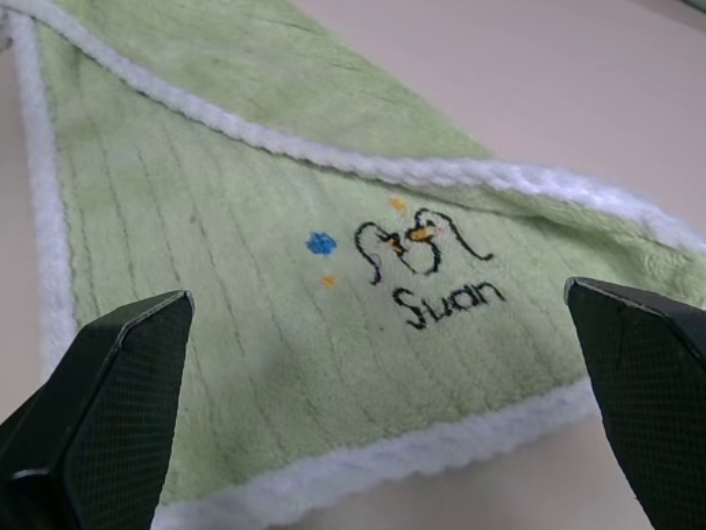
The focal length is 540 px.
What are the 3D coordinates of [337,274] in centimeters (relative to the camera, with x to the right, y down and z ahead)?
(-0.5, 0.3, 17.0)

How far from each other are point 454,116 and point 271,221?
10.5 centimetres

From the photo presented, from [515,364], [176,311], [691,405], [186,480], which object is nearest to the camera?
[691,405]

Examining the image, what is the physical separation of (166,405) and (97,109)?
166 millimetres

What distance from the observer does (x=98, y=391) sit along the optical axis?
0.205 ft

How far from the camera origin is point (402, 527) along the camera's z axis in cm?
12.3

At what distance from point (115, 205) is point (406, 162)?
0.346 ft

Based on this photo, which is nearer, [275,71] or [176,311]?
[176,311]

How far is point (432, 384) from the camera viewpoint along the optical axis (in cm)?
14.9

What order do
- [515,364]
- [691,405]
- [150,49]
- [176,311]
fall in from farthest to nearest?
[150,49], [515,364], [176,311], [691,405]

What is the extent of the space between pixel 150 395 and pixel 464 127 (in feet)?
0.630

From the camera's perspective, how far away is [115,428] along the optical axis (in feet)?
0.215

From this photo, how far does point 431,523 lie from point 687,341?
7.7 cm

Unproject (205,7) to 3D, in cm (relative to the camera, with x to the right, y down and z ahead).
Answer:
(-7.8, -13.7, 28.2)

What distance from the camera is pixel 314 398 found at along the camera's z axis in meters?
0.140

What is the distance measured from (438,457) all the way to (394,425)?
0.52 inches

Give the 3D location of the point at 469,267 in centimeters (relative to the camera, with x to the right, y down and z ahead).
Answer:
(3.9, 0.1, 18.1)

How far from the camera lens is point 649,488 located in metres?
0.078

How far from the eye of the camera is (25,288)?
149mm

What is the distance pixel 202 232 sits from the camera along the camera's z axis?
174 millimetres

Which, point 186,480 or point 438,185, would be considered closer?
point 186,480

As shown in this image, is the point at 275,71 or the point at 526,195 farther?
the point at 275,71

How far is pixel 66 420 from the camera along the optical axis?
0.058 meters
